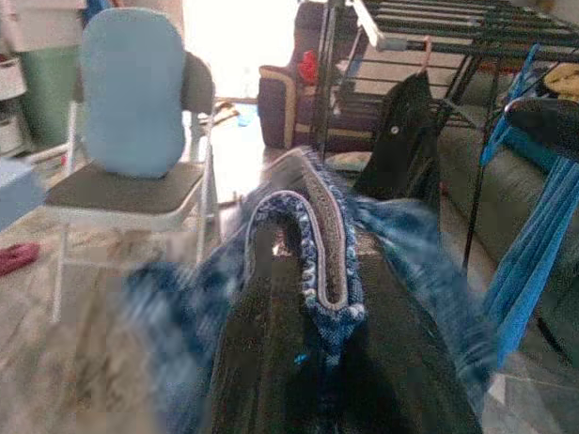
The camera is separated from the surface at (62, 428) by 84.7 centimeters.
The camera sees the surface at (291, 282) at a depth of 6.6 centimeters.
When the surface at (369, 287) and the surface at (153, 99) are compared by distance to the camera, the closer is the surface at (369, 287).
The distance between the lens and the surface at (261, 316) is 6.1 centimeters.
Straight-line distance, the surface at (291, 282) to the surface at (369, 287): 1.3 centimeters.
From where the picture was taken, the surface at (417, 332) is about 6.1 centimeters away.
